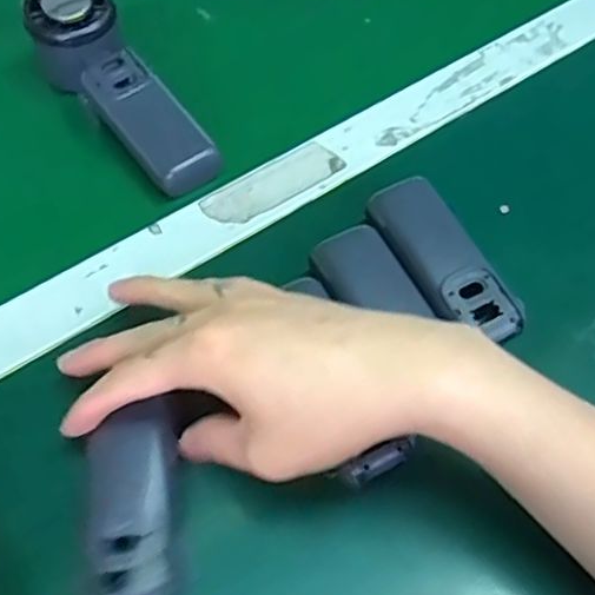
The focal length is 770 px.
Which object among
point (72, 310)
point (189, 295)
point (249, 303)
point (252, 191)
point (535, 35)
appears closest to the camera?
point (249, 303)

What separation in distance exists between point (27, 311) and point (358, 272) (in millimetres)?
179

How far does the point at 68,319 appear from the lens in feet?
1.359

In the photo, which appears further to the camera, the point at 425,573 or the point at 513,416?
the point at 425,573

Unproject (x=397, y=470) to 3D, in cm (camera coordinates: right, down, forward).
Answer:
(4.7, 8.0, 35.4)

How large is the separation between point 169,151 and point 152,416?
16.9cm

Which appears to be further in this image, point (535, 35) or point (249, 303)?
point (535, 35)

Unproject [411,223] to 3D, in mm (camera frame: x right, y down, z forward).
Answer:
(63, -41, 420)

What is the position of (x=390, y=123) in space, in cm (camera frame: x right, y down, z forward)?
(5.9, -11.0, 48.1)

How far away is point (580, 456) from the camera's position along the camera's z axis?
10.97 inches

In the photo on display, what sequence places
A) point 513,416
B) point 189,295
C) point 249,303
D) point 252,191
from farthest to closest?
point 252,191 → point 189,295 → point 249,303 → point 513,416

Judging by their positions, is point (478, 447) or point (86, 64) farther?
point (86, 64)

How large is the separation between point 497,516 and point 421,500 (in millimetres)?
35

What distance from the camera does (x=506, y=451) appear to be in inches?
11.29

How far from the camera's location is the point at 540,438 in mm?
282

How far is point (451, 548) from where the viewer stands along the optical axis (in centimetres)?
33.9

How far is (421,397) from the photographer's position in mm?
289

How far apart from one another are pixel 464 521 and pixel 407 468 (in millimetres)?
34

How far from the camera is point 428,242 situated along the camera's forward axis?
41.4 cm

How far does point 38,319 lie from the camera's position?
417 millimetres

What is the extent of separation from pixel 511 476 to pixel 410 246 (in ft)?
0.503

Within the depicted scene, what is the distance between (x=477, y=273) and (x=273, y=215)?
0.402 feet

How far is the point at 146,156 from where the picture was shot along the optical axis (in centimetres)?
45.3
